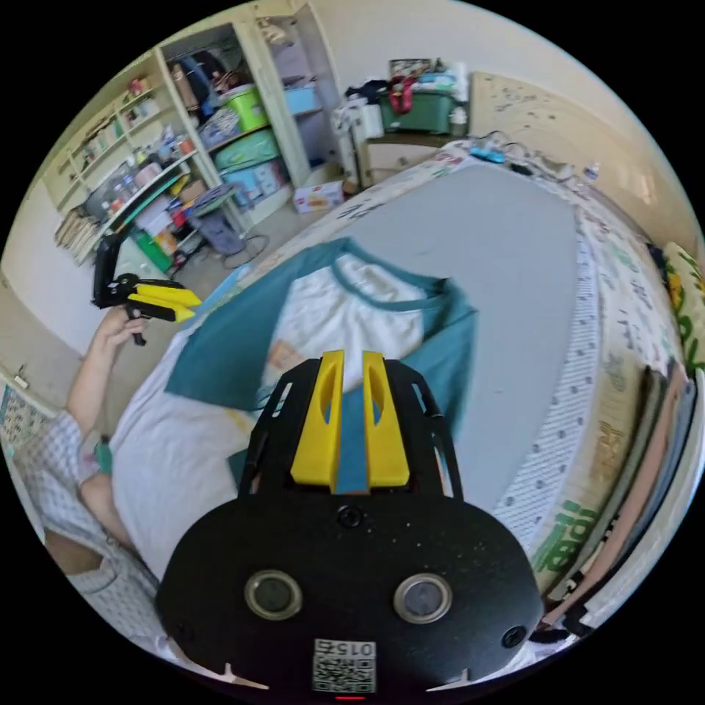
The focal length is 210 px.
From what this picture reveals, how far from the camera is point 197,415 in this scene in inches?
11.69

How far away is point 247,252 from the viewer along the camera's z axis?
1.672 metres

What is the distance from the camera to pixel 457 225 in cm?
43.1

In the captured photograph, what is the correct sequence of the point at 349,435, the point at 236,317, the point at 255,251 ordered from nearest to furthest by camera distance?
the point at 349,435 → the point at 236,317 → the point at 255,251

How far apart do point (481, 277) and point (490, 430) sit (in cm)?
28.5

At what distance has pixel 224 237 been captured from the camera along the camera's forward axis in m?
1.508

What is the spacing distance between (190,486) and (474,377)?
1.570 ft

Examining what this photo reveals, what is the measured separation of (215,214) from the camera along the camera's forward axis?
136.6cm

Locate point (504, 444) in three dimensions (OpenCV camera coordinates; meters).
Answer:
(0.197, 0.114, 0.218)

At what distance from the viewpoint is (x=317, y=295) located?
373mm

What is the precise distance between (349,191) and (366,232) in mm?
1793

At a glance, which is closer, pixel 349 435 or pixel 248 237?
pixel 349 435

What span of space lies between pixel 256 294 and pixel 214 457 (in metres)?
0.329

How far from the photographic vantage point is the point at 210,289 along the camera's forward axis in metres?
1.542

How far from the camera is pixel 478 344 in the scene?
0.933ft

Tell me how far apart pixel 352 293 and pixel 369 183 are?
6.456 feet

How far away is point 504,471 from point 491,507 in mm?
49

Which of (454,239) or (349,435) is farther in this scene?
(454,239)

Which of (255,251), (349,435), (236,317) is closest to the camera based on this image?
(349,435)

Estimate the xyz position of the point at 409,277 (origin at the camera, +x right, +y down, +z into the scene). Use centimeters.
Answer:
(9.9, -14.7, 35.3)

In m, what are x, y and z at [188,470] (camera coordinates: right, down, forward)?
(-0.282, 0.189, 0.252)

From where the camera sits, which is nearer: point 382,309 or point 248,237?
point 382,309

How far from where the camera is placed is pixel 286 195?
6.337 ft
